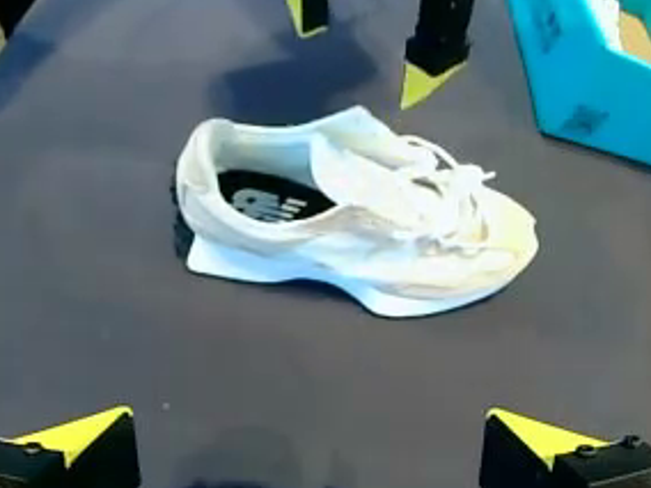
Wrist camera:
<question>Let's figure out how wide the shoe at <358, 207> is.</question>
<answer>roughly 12.3cm</answer>
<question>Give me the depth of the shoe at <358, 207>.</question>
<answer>roughly 29.9cm</answer>
